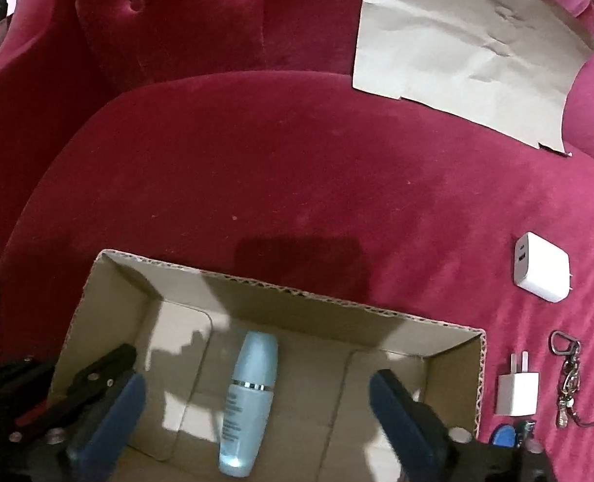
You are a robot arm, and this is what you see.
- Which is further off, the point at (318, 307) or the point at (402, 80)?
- the point at (402, 80)
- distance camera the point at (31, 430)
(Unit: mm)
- 69 mm
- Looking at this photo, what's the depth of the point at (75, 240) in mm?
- 232 mm
